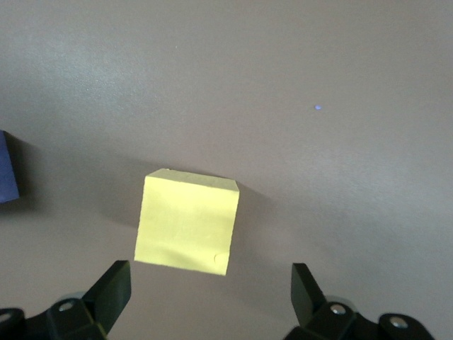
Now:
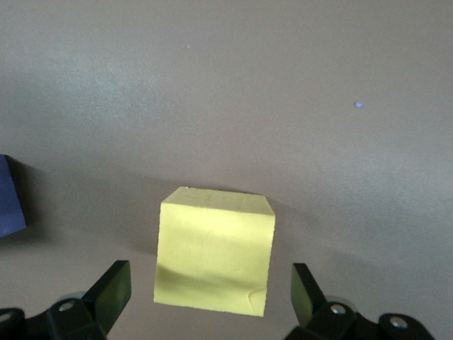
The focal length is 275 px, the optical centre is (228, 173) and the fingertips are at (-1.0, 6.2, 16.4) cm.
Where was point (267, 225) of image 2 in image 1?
[233, 199]
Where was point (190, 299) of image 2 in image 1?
[165, 259]
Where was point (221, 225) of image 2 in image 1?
[195, 197]
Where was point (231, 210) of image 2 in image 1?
[204, 185]
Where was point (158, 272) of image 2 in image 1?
[139, 235]
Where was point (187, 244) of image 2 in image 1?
[165, 212]
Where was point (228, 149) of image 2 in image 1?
[206, 138]
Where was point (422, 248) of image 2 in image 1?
[364, 232]
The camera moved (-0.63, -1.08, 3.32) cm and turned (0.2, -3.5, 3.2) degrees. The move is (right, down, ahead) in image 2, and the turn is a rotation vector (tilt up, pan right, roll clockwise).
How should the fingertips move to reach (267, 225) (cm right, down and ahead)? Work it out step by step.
Same point in image 1: (233, 199)
Lens distortion: small
Corrected for the turn = (233, 199) rotated by (-0.2, 3.5, -3.2) degrees = (251, 199)
Parallax in y = 199 − 225 = -26 px
Pixels from centre = 199 − 173 = 26 px
Depth = (focal length × move down − pixels from centre × move ahead) / parallax = (275 × (-1.08) − 26 × 3.32) / (-26) = (-297 − 86.32) / (-26) = -383.32 / (-26) = 14.7 cm
Right of the camera = (x − centre x) × depth / focal length = (267 − 228) × 14.7 / 275 = 2.1 cm
Down from the camera = (y − centre y) × depth / focal length = (225 − 173) × 14.7 / 275 = 2.8 cm
From the fingertips = (right, down, depth) − fingertips = (2.1, 2.8, 14.7) − (-1.0, 6.2, 16.4) = (3.1, -3.4, -1.7) cm
Between the fingers? no
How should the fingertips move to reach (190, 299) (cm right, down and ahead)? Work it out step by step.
Same point in image 1: (165, 259)
Lens distortion: small
Corrected for the turn = (165, 259) rotated by (-0.2, 3.5, -3.2) degrees = (187, 262)
Parallax in y = 262 − 299 = -37 px
Pixels from centre = 262 − 173 = 89 px
Depth = (focal length × move down − pixels from centre × move ahead) / parallax = (275 × (-1.08) − 89 × 3.32) / (-37) = (-297 − 295.48) / (-37) = -592.48 / (-37) = 16.0 cm
Right of the camera = (x − centre x) × depth / focal length = (190 − 228) × 16.0 / 275 = -2.2 cm
Down from the camera = (y − centre y) × depth / focal length = (299 − 173) × 16.0 / 275 = 7.3 cm
From the fingertips = (right, down, depth) − fingertips = (-2.2, 7.3, 16.0) − (-1.0, 6.2, 16.4) = (-1.2, 1.1, -0.4) cm
Between the fingers? maybe
